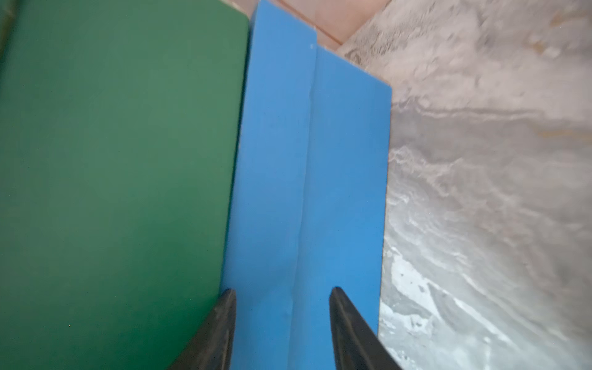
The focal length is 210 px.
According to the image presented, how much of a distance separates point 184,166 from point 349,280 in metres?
0.12

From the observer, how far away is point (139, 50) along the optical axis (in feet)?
0.27

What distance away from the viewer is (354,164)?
147 millimetres

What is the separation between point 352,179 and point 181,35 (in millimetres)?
123

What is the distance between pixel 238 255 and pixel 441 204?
0.397ft

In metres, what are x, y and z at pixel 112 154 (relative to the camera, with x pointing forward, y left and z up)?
(0.076, 0.063, 0.010)

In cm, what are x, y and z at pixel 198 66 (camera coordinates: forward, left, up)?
(9.3, 3.9, 4.9)

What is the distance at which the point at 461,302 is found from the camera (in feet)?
0.36

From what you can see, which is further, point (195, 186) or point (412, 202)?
point (412, 202)

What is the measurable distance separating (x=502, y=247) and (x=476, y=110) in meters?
0.07

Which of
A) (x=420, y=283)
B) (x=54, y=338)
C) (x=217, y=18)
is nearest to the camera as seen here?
(x=54, y=338)

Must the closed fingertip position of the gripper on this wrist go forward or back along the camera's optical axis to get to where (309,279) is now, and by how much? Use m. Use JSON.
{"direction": "forward", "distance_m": 0.028}

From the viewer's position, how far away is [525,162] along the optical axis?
3.78 inches

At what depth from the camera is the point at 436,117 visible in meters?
0.13

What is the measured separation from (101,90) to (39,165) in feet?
0.10

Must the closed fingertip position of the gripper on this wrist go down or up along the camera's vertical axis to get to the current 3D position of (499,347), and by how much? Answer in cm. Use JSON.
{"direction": "down", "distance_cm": 2.1}

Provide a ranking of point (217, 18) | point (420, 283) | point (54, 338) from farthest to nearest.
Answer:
point (420, 283), point (217, 18), point (54, 338)

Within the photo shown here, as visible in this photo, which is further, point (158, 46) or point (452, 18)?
point (452, 18)

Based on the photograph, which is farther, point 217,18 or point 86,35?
point 217,18

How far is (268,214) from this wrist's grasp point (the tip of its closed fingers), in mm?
39

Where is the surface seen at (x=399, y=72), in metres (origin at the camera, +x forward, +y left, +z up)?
(0.163, -0.090, 0.081)

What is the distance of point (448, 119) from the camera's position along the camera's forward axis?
0.13m

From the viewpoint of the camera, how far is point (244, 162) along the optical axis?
0.332 feet

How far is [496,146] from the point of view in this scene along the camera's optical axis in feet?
0.35

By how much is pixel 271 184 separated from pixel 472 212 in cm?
10.9

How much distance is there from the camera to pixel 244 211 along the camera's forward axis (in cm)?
10.2

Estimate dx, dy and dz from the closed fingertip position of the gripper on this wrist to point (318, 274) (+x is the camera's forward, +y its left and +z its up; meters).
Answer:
(0.032, -0.020, -0.002)
